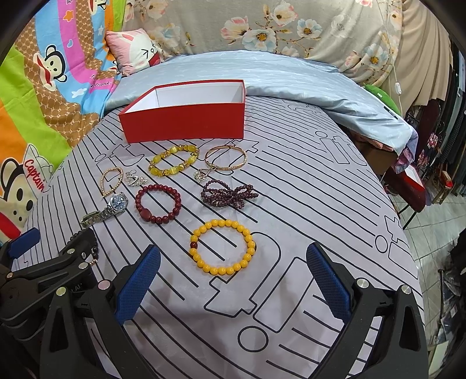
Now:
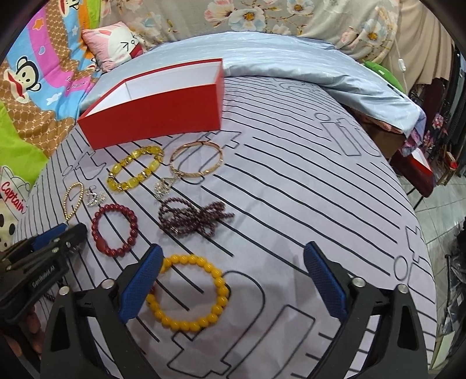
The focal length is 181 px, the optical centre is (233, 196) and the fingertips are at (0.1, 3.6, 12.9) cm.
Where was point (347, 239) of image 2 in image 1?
[338, 218]
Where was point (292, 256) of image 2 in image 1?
[298, 225]
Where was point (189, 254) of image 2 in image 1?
[225, 220]
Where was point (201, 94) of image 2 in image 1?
[228, 109]
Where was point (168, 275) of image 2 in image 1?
[207, 234]
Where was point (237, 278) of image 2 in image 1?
[261, 237]
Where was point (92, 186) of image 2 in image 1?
[132, 171]
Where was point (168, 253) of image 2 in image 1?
[208, 219]
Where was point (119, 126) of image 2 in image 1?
[154, 127]
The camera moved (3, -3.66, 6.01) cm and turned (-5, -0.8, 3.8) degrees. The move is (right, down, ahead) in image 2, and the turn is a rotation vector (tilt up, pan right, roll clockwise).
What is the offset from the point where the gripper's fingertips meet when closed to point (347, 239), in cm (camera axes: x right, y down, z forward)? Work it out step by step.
Same point in image 1: (338, 218)
Lens distortion: too large to triangulate
Depth ≈ 13.3 cm
Right of the camera ≈ 10.0 cm
Down from the camera ≈ 3.8 cm
From the fingertips = (right, down, depth) − fingertips = (10.0, 3.8, 13.3) − (0.1, 3.6, 12.9) = (9.9, 0.2, 0.4) cm
Between the fingers? no
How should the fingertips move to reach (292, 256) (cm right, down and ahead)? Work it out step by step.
Same point in image 1: (298, 225)
Lens distortion: small
Without the rotation = (298, 225) rotated by (5, 0.8, -3.8) degrees = (302, 205)
Parallax in y = 205 − 256 = -51 px
Pixels from centre = 205 − 196 = 9 px
Depth = (focal length × move down − pixels from centre × move ahead) ÷ parallax = (181 × (-3.66) − 9 × 6.01) ÷ (-51) = (-662.46 − 54.09) ÷ (-51) = -716.55 ÷ (-51) = 14.0 cm
Right of the camera ≈ 4.9 cm
Down from the camera ≈ 5.0 cm
From the fingertips = (right, down, depth) − fingertips = (4.9, 5.0, 14.0) − (0.1, 3.6, 12.9) = (4.8, 1.4, 1.1) cm
Between the fingers? maybe
